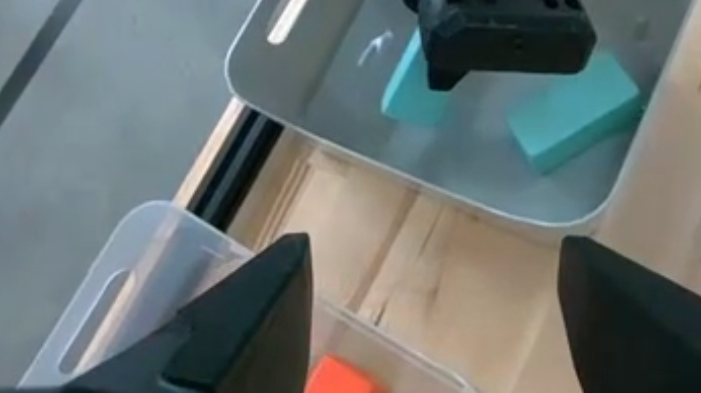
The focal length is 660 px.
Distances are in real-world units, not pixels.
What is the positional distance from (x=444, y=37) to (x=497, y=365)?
6.83 inches

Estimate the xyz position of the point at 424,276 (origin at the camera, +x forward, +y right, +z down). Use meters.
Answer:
(0.345, 0.039, 0.041)

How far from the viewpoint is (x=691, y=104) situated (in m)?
0.323

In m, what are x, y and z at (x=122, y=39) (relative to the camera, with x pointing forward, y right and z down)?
(1.672, -0.573, -0.398)

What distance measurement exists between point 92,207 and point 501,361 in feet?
4.586

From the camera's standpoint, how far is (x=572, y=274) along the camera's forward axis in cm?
10.0

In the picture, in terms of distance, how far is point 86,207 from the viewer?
155.6 cm

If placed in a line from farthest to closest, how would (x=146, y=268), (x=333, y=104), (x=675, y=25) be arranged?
(x=333, y=104), (x=146, y=268), (x=675, y=25)

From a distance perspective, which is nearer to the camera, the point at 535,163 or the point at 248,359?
the point at 248,359

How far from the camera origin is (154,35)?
164.0cm

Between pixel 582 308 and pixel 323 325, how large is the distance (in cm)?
27.2

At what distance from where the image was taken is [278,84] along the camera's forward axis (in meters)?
0.369

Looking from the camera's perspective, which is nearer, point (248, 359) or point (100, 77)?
point (248, 359)

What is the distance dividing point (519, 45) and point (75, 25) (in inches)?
69.07

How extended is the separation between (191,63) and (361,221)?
1.309 m

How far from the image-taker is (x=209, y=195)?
38.8 centimetres

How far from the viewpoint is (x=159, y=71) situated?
62.95 inches

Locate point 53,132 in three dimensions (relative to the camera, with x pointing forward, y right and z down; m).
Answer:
(1.658, -0.730, -0.160)

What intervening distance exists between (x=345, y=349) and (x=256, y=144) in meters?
0.129

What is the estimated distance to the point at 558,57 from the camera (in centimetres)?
22.5

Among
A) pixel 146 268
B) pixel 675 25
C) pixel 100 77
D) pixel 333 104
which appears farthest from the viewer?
pixel 100 77

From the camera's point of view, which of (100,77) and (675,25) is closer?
(675,25)

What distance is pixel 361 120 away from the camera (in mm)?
382
